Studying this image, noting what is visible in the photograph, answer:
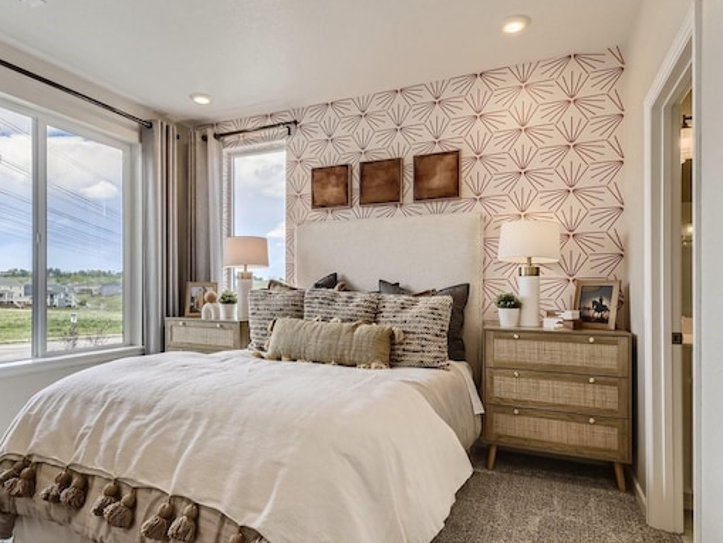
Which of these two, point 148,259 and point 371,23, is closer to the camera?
point 371,23

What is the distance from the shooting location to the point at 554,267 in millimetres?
3121

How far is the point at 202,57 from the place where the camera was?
10.0 ft

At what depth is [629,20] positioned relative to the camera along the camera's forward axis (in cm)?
267

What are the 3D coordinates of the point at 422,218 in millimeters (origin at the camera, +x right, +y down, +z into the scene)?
(453, -394, 3352)

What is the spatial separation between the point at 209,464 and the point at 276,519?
308 millimetres

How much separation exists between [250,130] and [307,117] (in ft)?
1.89

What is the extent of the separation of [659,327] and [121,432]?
2.31 meters

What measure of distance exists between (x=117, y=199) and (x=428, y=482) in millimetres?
3529

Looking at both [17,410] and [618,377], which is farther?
[17,410]

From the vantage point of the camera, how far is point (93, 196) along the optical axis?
362cm

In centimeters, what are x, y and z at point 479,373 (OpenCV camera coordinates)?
(84, 73, 321)

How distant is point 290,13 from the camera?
8.48ft

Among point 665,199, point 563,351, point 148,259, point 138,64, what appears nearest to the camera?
point 665,199

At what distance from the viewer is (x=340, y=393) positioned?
1.70 metres

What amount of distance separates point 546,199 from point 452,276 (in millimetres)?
828

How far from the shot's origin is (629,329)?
2.70 metres

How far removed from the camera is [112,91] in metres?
3.57

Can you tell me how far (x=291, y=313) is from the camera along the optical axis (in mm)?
3039

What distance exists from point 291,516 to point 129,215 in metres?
3.45

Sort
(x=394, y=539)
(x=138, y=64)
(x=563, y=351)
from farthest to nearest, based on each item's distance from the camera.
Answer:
(x=138, y=64), (x=563, y=351), (x=394, y=539)

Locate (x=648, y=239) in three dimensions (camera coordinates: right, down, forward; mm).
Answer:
(1361, -150, 2158)

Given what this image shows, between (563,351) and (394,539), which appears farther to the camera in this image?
(563,351)
